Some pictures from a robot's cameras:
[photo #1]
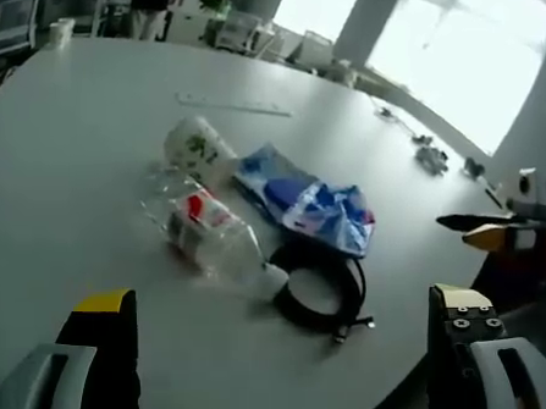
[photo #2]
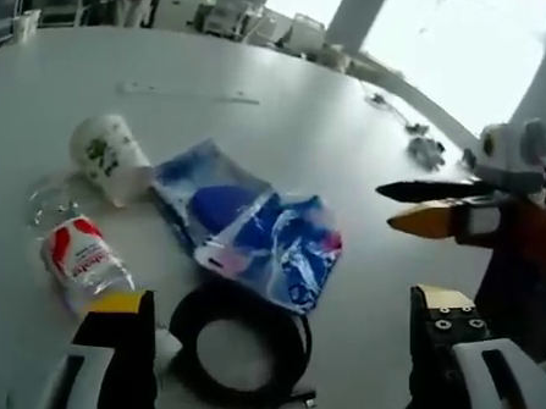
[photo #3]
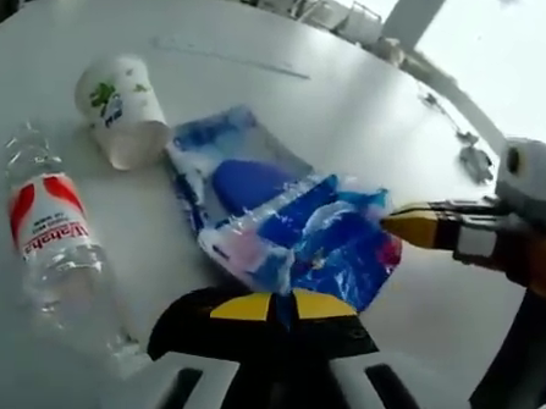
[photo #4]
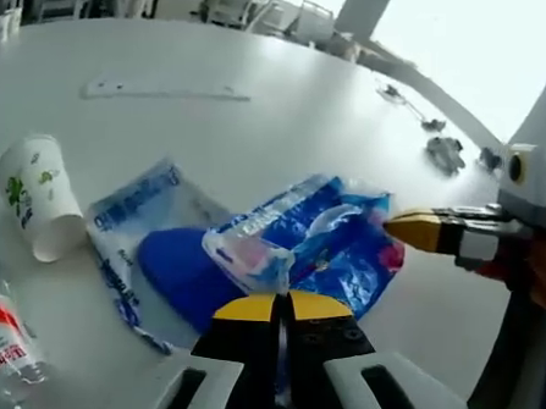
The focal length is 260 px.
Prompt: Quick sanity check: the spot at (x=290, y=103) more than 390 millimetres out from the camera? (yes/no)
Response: Yes

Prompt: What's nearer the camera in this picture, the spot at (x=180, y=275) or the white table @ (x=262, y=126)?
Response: The spot at (x=180, y=275)

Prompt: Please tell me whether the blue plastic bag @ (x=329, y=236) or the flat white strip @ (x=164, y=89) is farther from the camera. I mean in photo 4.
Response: The flat white strip

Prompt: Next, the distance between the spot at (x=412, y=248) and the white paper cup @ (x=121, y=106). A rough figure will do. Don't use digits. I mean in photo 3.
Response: Three hundred twenty-one millimetres

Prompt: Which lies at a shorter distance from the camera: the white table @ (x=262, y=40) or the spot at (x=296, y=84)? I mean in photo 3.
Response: The spot at (x=296, y=84)

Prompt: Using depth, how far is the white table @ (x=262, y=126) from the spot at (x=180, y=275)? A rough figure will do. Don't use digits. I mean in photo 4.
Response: Two hundred seventy-four millimetres

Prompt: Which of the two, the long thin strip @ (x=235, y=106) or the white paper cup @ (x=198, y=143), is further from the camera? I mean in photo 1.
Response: The long thin strip

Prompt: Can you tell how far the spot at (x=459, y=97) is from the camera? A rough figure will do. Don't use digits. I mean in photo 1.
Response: One thousand seven hundred sixty-three millimetres

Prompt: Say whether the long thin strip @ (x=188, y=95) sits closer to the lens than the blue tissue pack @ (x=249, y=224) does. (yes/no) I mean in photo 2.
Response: No

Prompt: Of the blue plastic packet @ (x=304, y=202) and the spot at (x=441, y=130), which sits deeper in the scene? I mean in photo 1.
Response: The spot at (x=441, y=130)

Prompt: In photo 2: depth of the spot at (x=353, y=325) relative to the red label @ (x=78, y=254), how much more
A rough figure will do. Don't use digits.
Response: One hundred eight millimetres

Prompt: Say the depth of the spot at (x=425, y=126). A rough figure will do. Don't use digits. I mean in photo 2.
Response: One thousand fifty-four millimetres

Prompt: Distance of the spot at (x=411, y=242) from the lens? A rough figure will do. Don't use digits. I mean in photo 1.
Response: Four hundred ten millimetres

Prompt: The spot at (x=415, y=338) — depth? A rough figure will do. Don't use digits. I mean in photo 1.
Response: Two hundred fifty-seven millimetres

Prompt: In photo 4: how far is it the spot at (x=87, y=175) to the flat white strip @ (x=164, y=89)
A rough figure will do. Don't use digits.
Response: Two hundred nineteen millimetres

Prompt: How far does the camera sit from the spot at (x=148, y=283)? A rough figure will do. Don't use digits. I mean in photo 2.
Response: One hundred ninety-three millimetres

